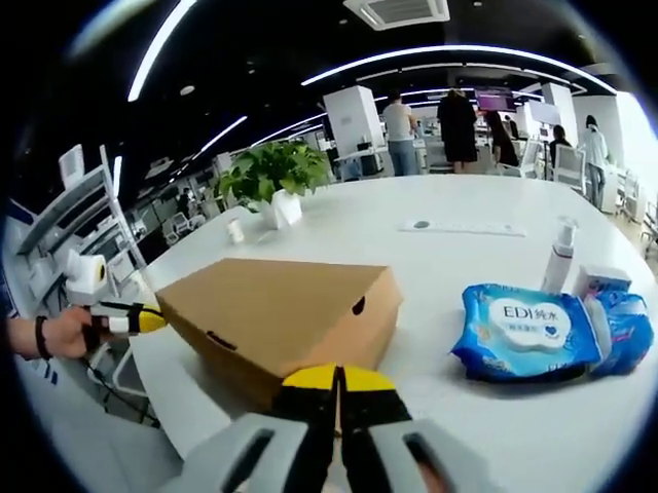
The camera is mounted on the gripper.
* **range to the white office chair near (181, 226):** 426.8 centimetres
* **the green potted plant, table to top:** 26.0 centimetres
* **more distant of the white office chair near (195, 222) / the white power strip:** the white office chair
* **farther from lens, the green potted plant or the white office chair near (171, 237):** the white office chair
